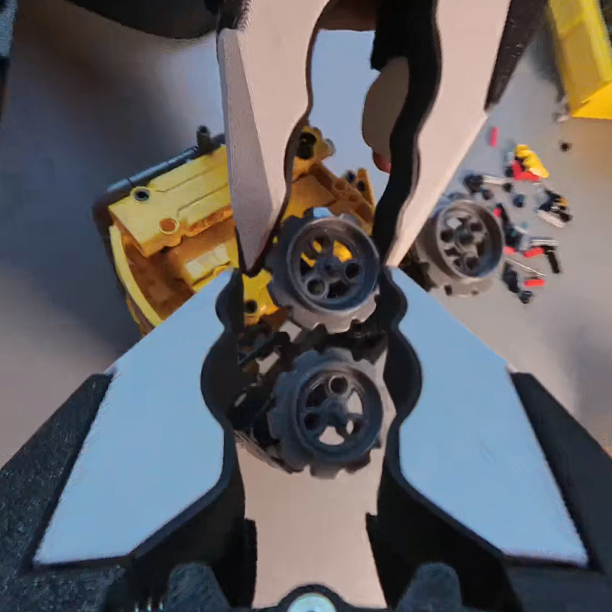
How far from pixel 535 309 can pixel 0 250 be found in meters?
0.353

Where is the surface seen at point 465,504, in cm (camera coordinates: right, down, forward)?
(2.3, 2.9, 6.7)

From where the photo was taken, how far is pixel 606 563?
59 mm

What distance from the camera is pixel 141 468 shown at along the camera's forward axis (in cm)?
7.3

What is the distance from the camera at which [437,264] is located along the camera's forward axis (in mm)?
168

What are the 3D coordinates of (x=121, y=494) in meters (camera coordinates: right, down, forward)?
(-0.027, 0.028, 0.069)

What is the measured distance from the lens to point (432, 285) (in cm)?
17.3

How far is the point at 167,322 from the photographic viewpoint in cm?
10.8

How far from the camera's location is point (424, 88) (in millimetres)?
143

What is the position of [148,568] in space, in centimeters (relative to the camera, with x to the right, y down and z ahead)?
(-2.1, 3.6, 6.3)

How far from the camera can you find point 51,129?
0.286 m

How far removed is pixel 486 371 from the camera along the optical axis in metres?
0.092

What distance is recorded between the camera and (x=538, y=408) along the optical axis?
0.083 meters
